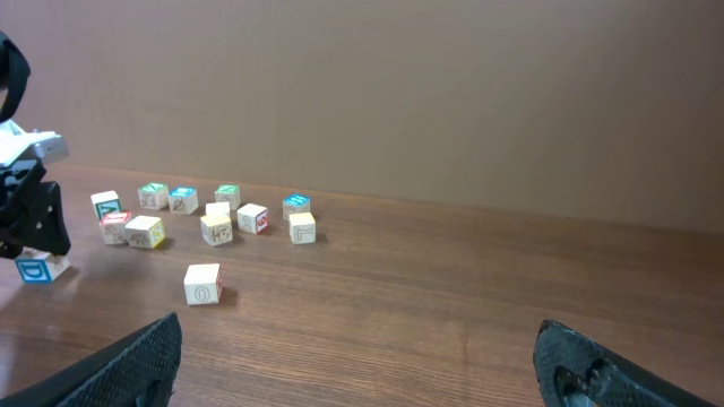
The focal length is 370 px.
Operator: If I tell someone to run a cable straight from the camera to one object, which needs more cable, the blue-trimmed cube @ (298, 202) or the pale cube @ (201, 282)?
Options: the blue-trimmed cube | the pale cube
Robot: the blue-trimmed cube
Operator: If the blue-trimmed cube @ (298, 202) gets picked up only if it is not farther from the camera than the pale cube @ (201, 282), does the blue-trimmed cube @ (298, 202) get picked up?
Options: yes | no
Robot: no
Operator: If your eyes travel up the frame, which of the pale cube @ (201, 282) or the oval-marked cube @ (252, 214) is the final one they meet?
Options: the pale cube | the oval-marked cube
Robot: the oval-marked cube
